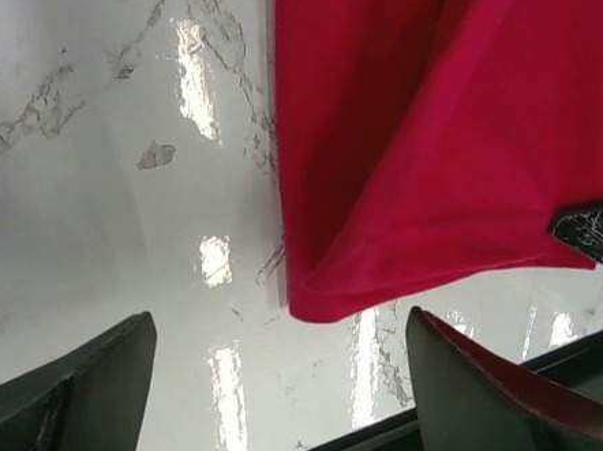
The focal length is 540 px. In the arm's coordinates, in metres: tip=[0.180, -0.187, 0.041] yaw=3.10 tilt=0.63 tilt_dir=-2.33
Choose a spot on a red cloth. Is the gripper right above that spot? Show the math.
Red cloth: at (461, 67)
Going straight down, the gripper lands at: (233, 278)
Gap right in the image: about 0.063 m
Gap up in the image: about 0.066 m
Image right, in the arm's axes = (cos(yaw), sin(yaw)) = (cos(3.10), sin(3.10)) = (-0.999, 0.042)
Image up, in the arm's axes = (-sin(yaw), cos(yaw)) = (-0.042, -0.999)
Move = gap right * image right + gap up * image up = 0.063 * (-0.999, 0.042) + 0.066 * (-0.042, -0.999) = (-0.066, -0.063) m
New position = tip + move = (0.180, -0.187) + (-0.066, -0.063) = (0.114, -0.250) m
Distance to move = sqrt((-0.066)^2 + (-0.063)^2) = 0.091 m
Lined up (within 0.02 m)? 0.091 >= 0.02, so no
